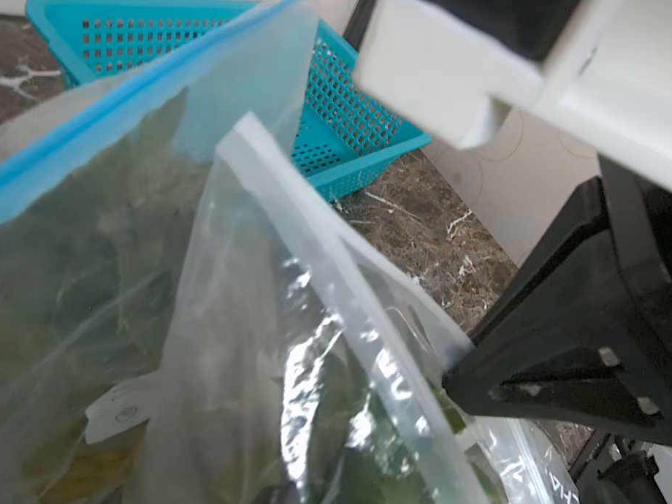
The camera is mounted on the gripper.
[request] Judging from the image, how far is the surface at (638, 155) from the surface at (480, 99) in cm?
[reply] Somewhere around 3.0 centimeters.
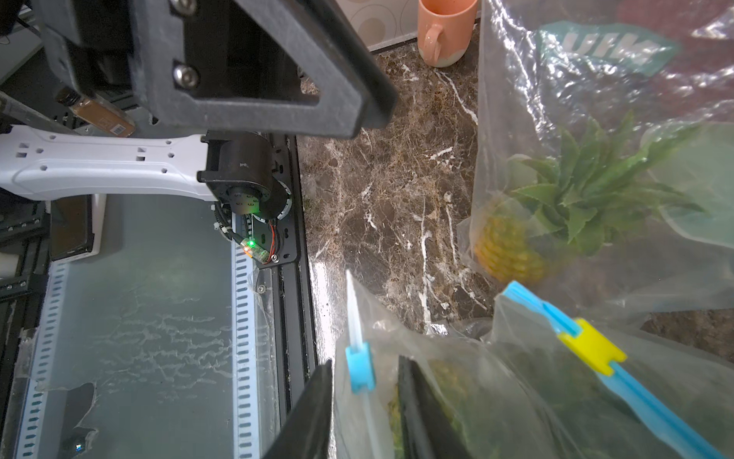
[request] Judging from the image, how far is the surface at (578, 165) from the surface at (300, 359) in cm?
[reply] Somewhere around 37.7 centimeters.
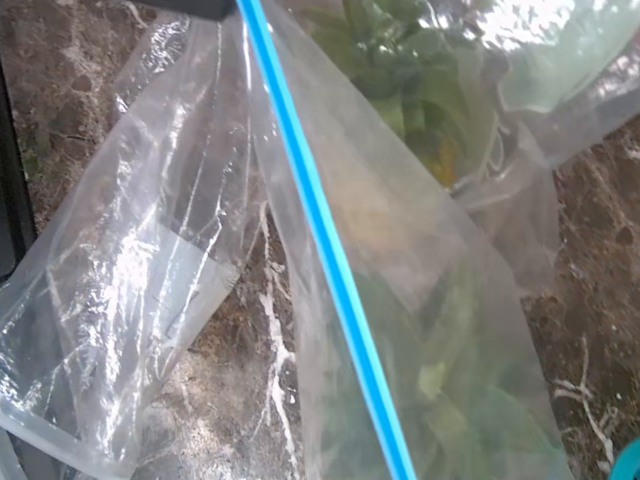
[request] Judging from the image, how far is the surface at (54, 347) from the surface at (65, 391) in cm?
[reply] Somewhere around 2.6 centimeters.
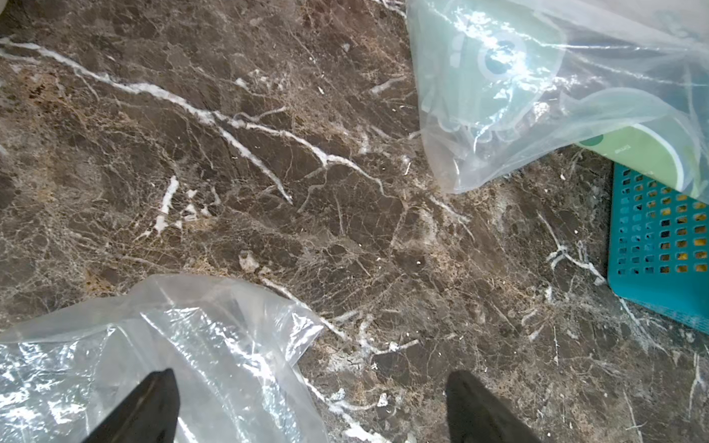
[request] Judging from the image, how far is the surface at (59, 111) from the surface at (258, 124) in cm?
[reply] Somewhere around 13.8 centimeters.
